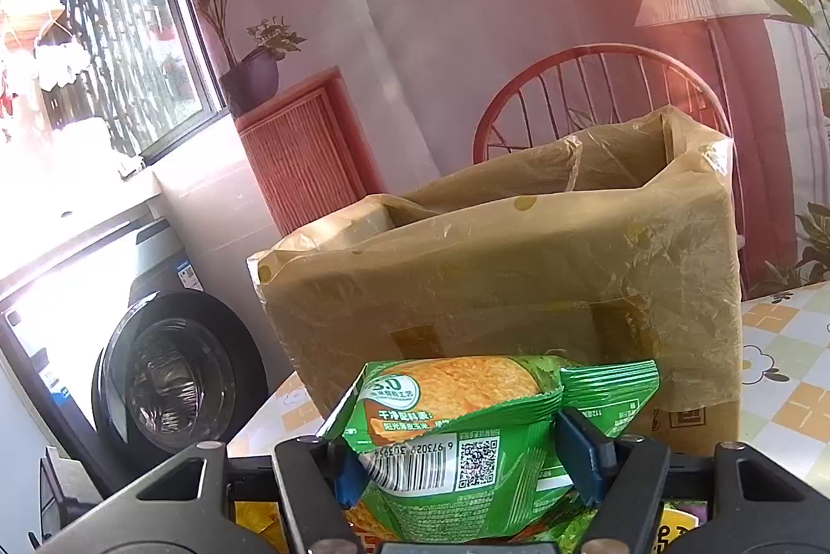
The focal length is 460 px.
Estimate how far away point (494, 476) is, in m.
0.115
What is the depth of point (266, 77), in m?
0.598
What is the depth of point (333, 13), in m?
0.556
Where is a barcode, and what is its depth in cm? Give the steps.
Location: (477, 456)
Edge pixels: (458, 462), (497, 465)
Span in pixels = √((497 − 458)² + (465 − 462)²) = 39 px
True span ≈ 1.0 cm
Distance = focal length × true span ÷ span in pixels = 460 × 1.0 ÷ 39 = 11.8 cm
